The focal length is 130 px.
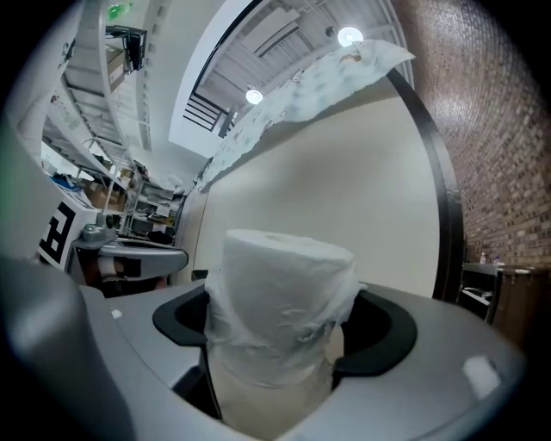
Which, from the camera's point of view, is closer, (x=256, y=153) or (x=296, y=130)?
(x=296, y=130)

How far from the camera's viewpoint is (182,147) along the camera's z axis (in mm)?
2179

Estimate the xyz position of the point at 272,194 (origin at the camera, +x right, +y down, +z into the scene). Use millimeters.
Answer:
(-7, -50, 281)

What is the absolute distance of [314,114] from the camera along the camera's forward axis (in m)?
0.231

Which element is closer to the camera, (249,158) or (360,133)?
(360,133)

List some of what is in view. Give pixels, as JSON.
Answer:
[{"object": "roll", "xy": [284, 292]}]

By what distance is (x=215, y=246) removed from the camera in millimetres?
456

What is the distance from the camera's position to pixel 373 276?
11.6 cm

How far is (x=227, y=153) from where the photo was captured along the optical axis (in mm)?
618

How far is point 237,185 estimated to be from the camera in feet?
1.453

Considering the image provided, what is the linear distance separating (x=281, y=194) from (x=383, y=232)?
0.187 meters

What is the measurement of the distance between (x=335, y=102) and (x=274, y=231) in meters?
0.282

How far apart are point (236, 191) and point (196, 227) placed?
1.969ft

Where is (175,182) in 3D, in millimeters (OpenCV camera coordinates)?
(-2581, -894, 2798)

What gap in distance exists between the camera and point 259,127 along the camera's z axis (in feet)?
1.295

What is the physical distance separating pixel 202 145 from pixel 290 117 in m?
3.044

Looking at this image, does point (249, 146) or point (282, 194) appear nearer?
point (282, 194)

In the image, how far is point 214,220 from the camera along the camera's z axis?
21.19 inches
